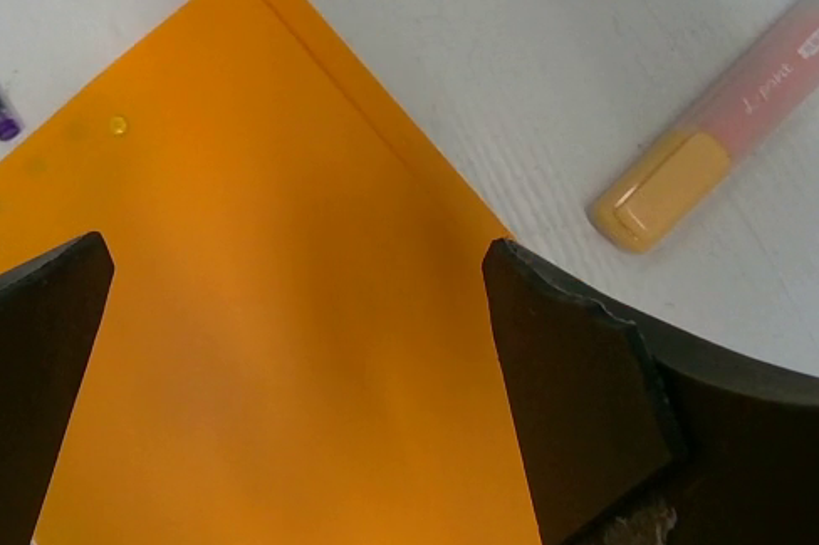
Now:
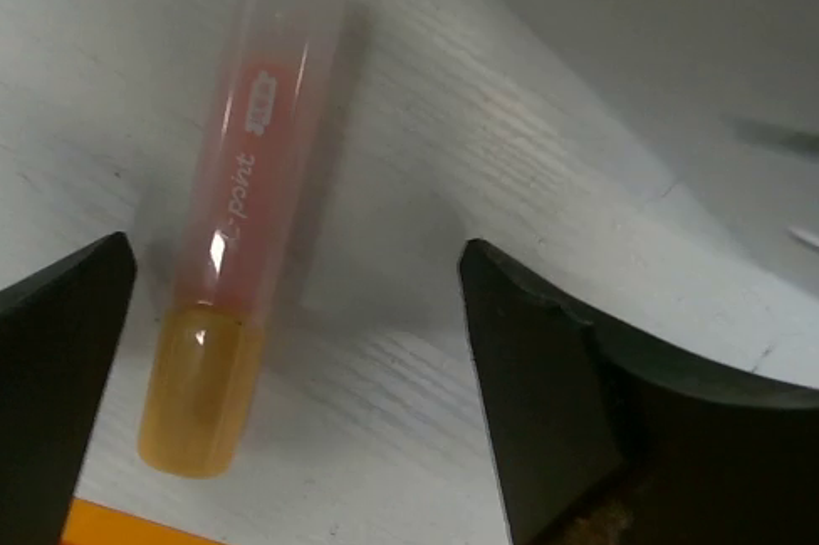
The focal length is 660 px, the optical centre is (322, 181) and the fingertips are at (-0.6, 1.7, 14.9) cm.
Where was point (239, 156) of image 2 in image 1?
[784, 64]
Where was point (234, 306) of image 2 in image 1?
[729, 145]
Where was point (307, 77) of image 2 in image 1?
out of view
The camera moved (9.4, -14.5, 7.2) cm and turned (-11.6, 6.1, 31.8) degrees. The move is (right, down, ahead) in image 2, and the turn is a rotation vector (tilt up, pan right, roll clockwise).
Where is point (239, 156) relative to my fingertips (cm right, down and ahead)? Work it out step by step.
In image 1: (784, 64)
Lens distortion: small
With the camera's turn undone = (784, 64) rotated by (11.6, -6.1, -31.8) degrees = (558, -284)
Parallax in y = -284 - 156 = -440 px
Pixels from centre = -284 - 181 = -465 px
Depth = (focal length × move down - pixels from centre × move ahead) / parallax = (660 × (-14.5) - (-465) × 7.2) / (-440) = (-9570 - (-3348)) / (-440) = -6222 / (-440) = 14.1 cm
Right of the camera = (x - centre x) × depth / focal length = (239 - 322) × 14.1 / 660 = -1.8 cm
Down from the camera = (y - centre y) × depth / focal length = (156 - 181) × 14.1 / 660 = -0.5 cm
Offset = (right, down, depth) - fingertips = (-1.8, -0.5, 14.1) - (-0.6, 1.7, 14.9) = (-1.2, -2.2, -0.8) cm
Is that point where the fingertips would close? no
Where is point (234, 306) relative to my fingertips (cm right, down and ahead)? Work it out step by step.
In image 1: (729, 145)
Lens distortion: small
With the camera's turn undone = (729, 145) rotated by (11.6, -6.1, -31.8) degrees = (547, -176)
Parallax in y = -176 - 306 = -482 px
Pixels from centre = -176 - 181 = -357 px
Depth = (focal length × move down - pixels from centre × move ahead) / parallax = (660 × (-14.5) - (-357) × 7.2) / (-482) = (-9570 - (-2570.4)) / (-482) = -6999.6 / (-482) = 14.5 cm
Right of the camera = (x - centre x) × depth / focal length = (234 - 322) × 14.5 / 660 = -1.9 cm
Down from the camera = (y - centre y) × depth / focal length = (306 - 181) × 14.5 / 660 = 2.7 cm
Offset = (right, down, depth) - fingertips = (-1.9, 2.7, 14.5) - (-0.6, 1.7, 14.9) = (-1.3, 1.0, -0.4) cm
Is that point where the fingertips would close? yes
